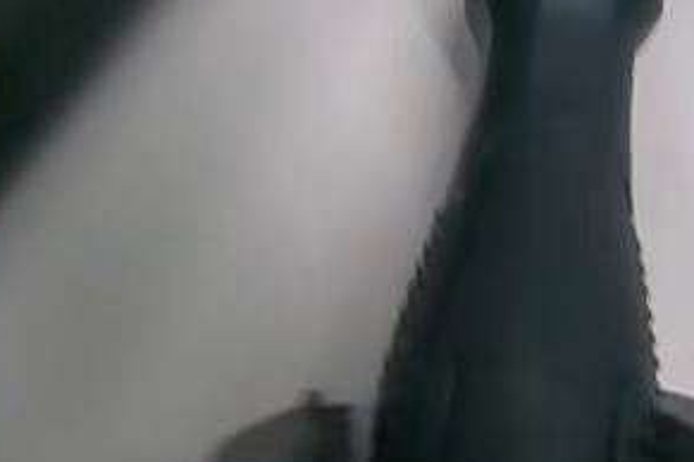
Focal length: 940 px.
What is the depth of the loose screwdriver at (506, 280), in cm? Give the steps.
True span ≈ 2.3 cm
Edges: (416, 276), (645, 288)
Span in the image = sqrt((645 - 416)^2 + (288 - 276)^2) = 229 px
Distance = focal length * true span / span in the image = 940 * 2.3 / 229 = 9.4 cm
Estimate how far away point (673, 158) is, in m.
0.11
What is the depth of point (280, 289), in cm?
10.3
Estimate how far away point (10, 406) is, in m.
0.10
